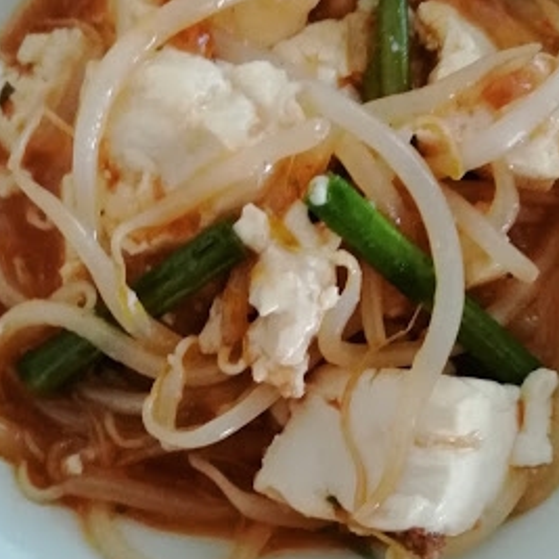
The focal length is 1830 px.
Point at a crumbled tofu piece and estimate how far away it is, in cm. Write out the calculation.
Location: (363, 436)
Endpoints: (264, 457), (539, 440)
Size in the image = √((539 - 264)² + (457 - 440)²) = 276 px
Actual size ≈ 4.1 cm
Distance = focal length × actual size / size in the image = 1830 × 4.1 / 276 = 27.2 cm
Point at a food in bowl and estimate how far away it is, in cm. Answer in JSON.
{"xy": [287, 220], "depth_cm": 27.4}
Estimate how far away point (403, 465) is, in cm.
27.2
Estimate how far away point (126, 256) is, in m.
0.28
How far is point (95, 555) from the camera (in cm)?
28.6
